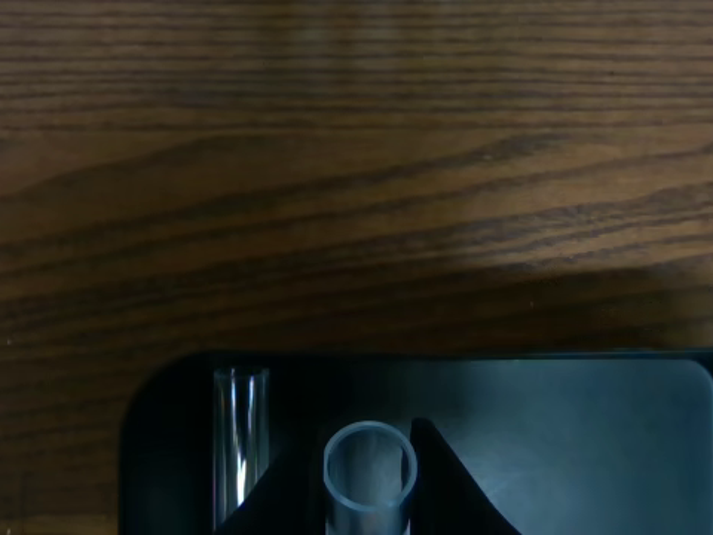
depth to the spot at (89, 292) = 15.6 centimeters
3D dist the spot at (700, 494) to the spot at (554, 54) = 15.5 centimeters
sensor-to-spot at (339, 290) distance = 15.7 centimeters
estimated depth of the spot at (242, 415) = 15.3 centimeters
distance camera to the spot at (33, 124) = 15.8 centimeters
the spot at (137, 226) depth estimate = 15.7 centimeters
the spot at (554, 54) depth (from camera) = 16.2 centimeters
